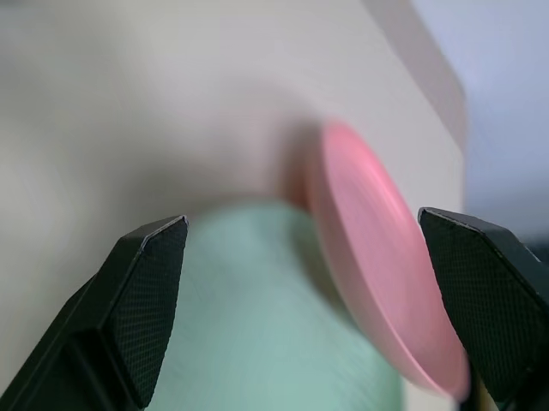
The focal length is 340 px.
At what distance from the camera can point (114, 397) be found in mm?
64

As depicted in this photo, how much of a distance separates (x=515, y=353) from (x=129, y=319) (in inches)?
2.88

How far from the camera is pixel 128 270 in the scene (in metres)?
0.07

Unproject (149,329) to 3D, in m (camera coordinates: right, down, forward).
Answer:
(-0.026, 0.027, 0.072)

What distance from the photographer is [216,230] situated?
0.19m

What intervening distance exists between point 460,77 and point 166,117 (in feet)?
2.10

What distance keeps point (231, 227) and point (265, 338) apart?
0.214 feet

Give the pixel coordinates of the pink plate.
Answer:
[378, 274]

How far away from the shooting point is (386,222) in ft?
0.97

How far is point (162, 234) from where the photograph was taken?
80 millimetres

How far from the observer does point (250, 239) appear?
0.660 feet

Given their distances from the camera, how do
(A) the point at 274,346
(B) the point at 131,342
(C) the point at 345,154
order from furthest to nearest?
(C) the point at 345,154 → (A) the point at 274,346 → (B) the point at 131,342

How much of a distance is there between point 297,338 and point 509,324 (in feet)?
0.50

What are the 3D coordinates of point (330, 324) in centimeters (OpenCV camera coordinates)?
(4.0, 8.0, 22.5)

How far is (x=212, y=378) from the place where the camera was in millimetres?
161

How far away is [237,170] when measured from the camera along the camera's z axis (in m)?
0.21

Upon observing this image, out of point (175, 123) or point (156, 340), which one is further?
point (175, 123)

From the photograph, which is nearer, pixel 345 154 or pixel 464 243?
pixel 464 243
